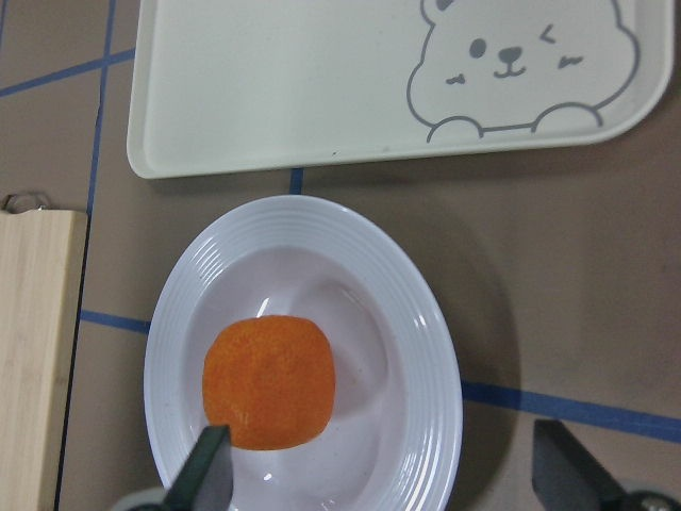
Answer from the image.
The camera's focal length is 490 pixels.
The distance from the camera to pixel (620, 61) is 22.3 centimeters.
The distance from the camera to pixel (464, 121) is 26.1 centimeters.
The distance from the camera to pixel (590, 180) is 22.7 centimeters.
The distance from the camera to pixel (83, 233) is 44.9 centimeters.
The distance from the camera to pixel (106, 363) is 41.6 centimeters.
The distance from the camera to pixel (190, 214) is 37.4 centimeters.
